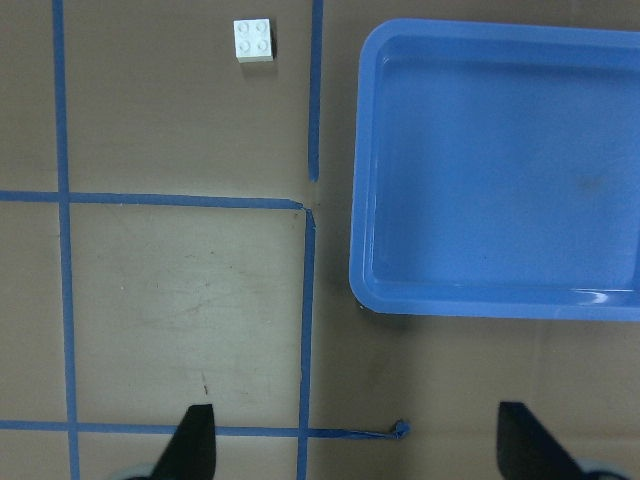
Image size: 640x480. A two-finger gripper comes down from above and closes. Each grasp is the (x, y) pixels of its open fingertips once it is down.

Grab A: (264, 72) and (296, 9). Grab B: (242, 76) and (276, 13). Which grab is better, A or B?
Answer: B

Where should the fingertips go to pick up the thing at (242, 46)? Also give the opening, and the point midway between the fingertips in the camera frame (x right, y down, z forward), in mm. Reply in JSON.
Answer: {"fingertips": [[225, 43], [282, 41]], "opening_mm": 54, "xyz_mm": [-66, -185, 434]}

